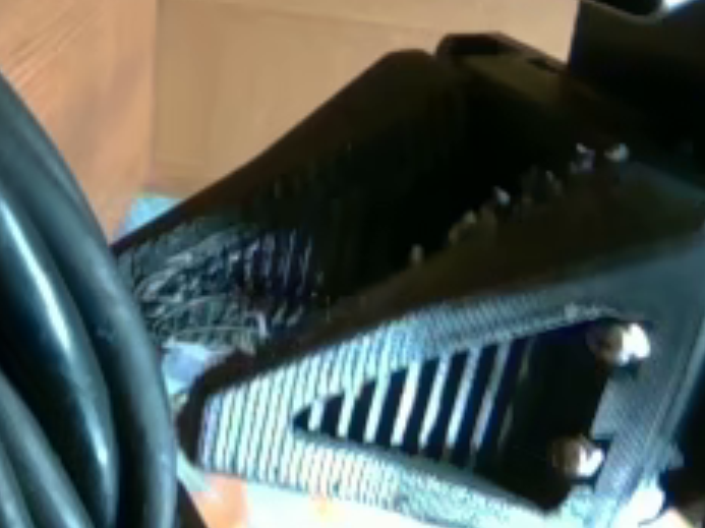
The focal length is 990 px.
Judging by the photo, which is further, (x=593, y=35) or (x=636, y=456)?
(x=593, y=35)

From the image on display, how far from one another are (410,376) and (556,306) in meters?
0.02

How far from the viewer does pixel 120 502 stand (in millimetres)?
75

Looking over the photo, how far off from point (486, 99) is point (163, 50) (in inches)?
31.18

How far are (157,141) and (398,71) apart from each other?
82.9cm

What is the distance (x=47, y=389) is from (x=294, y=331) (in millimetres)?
78

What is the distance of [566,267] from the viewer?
0.15 meters

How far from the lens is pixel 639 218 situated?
0.517 feet

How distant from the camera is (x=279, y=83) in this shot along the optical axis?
0.95m

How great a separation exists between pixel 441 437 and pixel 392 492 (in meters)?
0.01

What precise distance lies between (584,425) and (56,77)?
1.897 feet

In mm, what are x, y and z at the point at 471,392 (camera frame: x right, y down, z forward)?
(17, 19, 160)

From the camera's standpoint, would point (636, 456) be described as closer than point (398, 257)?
Yes

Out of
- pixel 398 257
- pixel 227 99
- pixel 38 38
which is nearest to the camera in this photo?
pixel 398 257

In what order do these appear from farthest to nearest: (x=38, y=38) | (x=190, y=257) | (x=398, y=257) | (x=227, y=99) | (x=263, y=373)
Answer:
(x=227, y=99) > (x=38, y=38) > (x=398, y=257) > (x=190, y=257) > (x=263, y=373)

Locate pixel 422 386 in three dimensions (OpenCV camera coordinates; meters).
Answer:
(0.009, 0.018, 0.157)

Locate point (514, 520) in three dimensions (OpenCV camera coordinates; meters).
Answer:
(0.024, 0.040, 0.171)

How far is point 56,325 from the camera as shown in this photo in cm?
6.7

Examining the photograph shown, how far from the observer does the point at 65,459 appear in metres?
0.07

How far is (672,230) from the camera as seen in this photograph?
15.6 centimetres

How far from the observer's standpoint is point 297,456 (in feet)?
0.49

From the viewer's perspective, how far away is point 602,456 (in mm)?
170

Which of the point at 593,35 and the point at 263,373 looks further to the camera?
the point at 593,35
